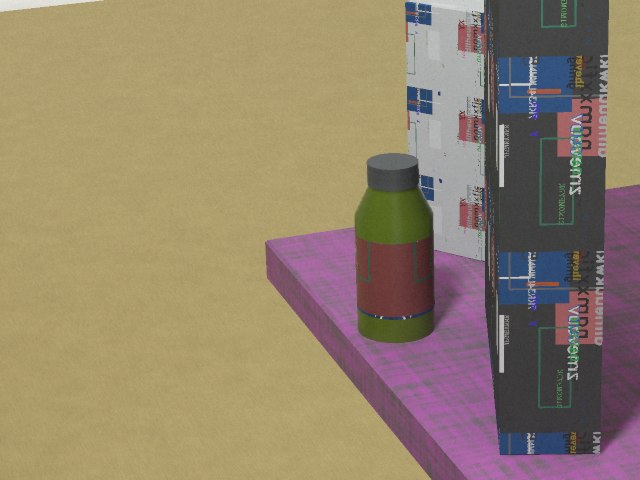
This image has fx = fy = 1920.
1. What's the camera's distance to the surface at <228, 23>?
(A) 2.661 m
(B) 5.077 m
B
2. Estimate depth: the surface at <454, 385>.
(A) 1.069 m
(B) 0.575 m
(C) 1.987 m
A
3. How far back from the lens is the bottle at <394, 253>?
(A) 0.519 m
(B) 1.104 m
B
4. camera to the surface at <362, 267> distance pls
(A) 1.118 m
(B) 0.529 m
A
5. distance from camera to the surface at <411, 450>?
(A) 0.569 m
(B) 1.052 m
B
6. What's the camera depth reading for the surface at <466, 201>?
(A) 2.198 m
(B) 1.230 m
B
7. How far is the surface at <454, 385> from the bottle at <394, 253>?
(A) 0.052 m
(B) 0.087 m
B
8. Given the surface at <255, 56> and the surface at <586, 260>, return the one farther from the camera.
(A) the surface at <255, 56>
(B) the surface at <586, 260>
A
